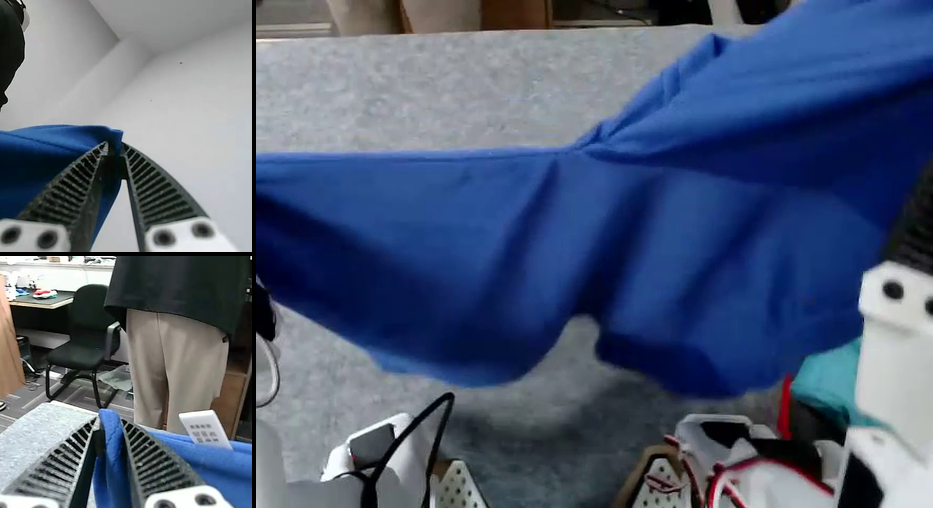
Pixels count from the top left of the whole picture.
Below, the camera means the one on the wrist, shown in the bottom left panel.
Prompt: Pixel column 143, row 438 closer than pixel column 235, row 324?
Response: Yes.

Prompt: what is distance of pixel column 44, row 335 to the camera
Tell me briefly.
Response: Looks like 238.3cm.

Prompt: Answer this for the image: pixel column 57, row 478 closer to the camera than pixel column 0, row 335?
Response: Yes.

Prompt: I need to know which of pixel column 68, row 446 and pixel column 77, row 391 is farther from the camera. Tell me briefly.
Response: Pixel column 77, row 391 sits farther back.

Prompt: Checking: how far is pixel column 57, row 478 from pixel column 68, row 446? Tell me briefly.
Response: It's about 1.8cm.

